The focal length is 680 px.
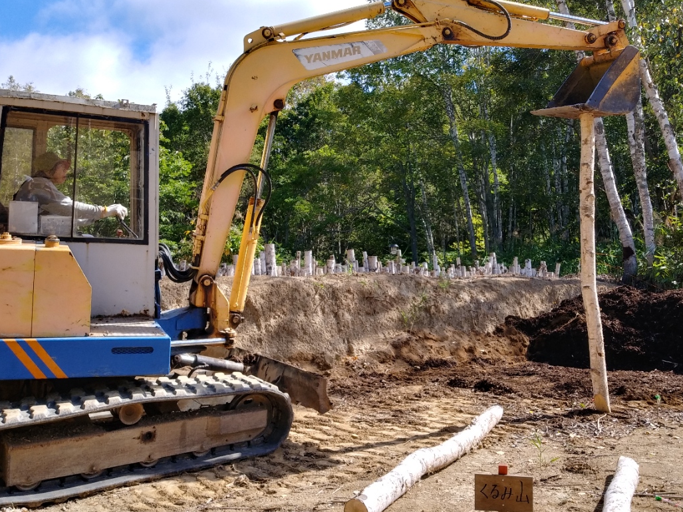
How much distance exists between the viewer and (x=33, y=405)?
4629 millimetres

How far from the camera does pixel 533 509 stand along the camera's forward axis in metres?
3.82

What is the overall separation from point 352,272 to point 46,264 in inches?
254

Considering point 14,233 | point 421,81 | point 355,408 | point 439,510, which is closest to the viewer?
point 439,510

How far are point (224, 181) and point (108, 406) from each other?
6.62ft

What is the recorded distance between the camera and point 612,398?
7.28m

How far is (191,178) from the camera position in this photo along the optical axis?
25.0 m

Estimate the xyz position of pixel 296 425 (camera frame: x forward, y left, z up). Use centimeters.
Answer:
(653, 42, -160)

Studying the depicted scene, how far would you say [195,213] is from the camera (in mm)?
22110

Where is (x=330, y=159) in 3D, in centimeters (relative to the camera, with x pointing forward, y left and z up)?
(2268, 35, 323)

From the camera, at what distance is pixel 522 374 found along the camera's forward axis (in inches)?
345

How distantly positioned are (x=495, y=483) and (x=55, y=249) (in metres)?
3.17

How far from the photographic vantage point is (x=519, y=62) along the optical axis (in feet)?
69.8

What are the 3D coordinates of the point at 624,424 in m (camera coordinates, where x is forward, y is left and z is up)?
(6.21, -2.60, -1.55)

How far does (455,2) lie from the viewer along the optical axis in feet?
20.1

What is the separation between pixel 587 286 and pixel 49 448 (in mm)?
4846

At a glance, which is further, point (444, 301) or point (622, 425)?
point (444, 301)

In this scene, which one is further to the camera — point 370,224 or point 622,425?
point 370,224

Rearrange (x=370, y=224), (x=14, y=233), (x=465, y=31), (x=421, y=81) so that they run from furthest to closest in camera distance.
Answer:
(x=370, y=224)
(x=421, y=81)
(x=465, y=31)
(x=14, y=233)

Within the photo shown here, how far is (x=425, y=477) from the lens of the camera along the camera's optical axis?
4775 mm

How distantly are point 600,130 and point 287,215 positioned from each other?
1301cm

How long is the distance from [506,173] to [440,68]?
7726 mm

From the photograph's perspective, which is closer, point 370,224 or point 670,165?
point 670,165
